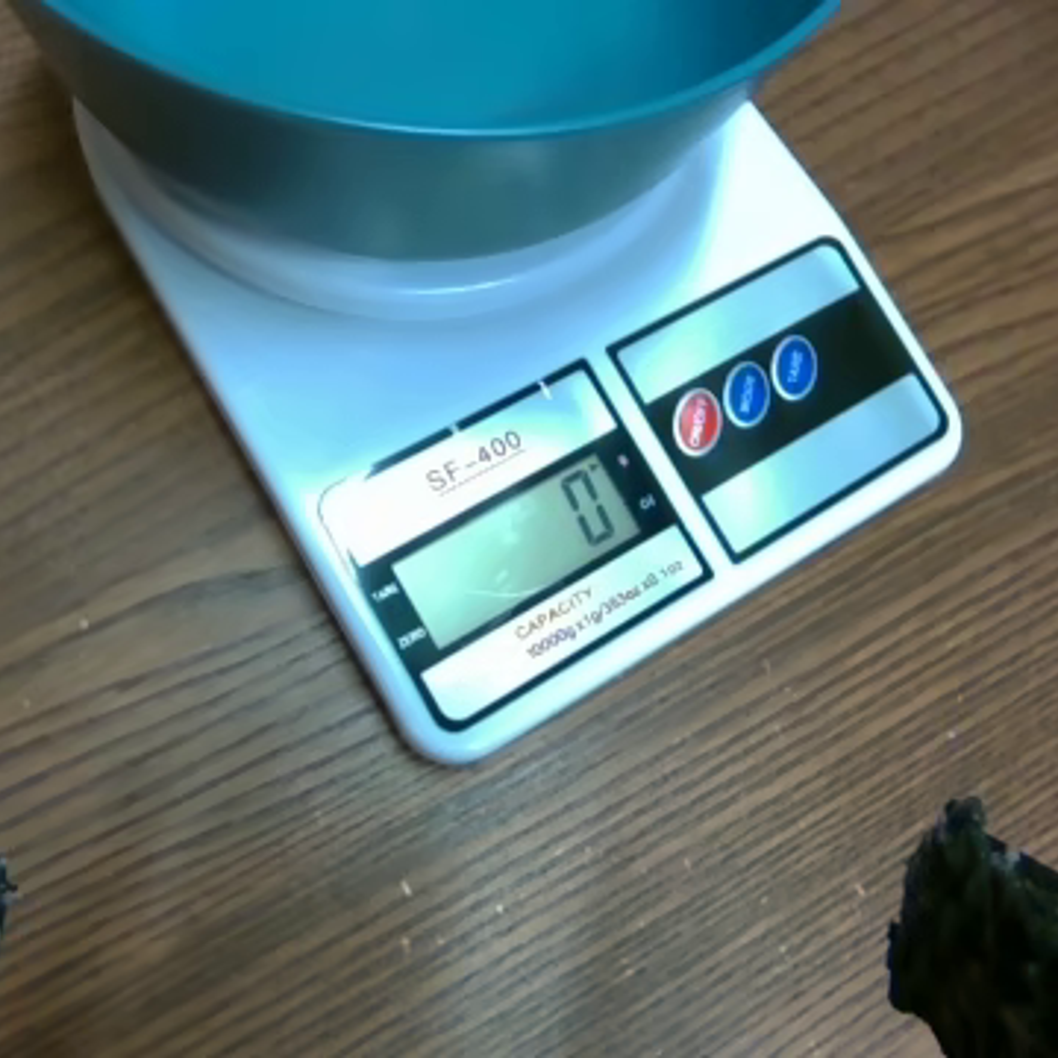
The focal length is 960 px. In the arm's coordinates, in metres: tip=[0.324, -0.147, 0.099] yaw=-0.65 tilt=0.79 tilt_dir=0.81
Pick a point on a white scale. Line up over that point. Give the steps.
White scale: pixel (577, 424)
Going straight down, the gripper lands at: (405, 862)
Offset right in the picture ≈ 0.033 m
Offset up in the picture ≈ 0.089 m
Picture right, in the arm's axes = (cos(yaw), sin(yaw)) = (cos(-0.65), sin(-0.65)) = (0.796, -0.605)
Picture up, in the arm's axes = (-sin(yaw), cos(yaw)) = (0.605, 0.796)
Move = offset right × picture right + offset up × picture up = 0.033 × (0.796, -0.605) + 0.089 × (0.605, 0.796) = (0.080, 0.051) m
New position = tip + move = (0.324, -0.147) + (0.080, 0.051) = (0.404, -0.096) m
Length of the move = √(0.080² + 0.051²) = 0.095 m
Lined up to begin with (within 0.02 m)? 0.095 ≥ 0.02, so no
